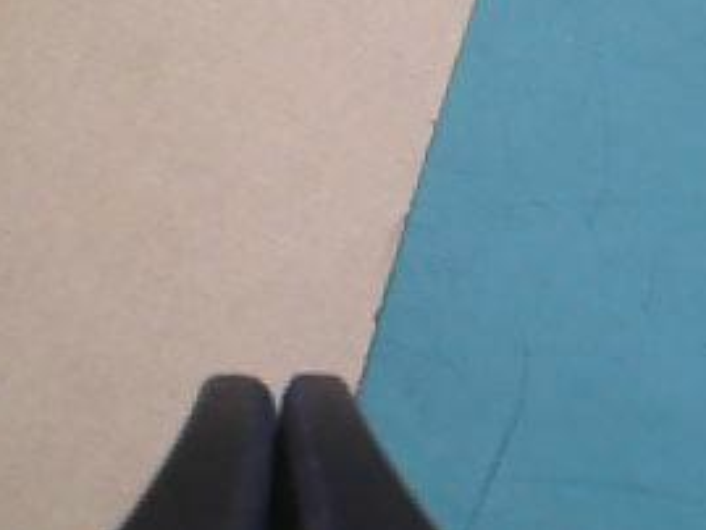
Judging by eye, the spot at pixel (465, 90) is 31.4 cm from the camera.
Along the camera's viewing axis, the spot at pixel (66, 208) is 29.5 cm out.
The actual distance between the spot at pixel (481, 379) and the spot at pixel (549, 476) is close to 2.5 cm.
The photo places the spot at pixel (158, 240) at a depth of 29.5 cm.
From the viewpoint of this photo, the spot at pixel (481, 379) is 29.4 cm away.
